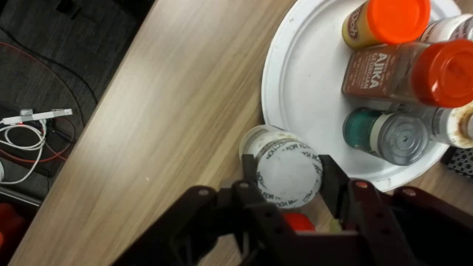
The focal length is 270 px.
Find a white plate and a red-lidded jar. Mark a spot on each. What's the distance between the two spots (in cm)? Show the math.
White plate: at (308, 108), depth ≈ 27.4 cm
Red-lidded jar: at (416, 72), depth ≈ 17.9 cm
Offset in the image plane ≈ 4.9 cm
Depth offset = 27.4 − 17.9 = 9.5 cm
Total distance = √(offset in the image plane² + depth offset²) = √(4.9² + 9.5²) = 10.7 cm
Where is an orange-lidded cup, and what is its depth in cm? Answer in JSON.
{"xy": [386, 21], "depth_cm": 21.1}
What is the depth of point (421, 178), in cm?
31.0
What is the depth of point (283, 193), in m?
0.15
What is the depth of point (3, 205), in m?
1.16
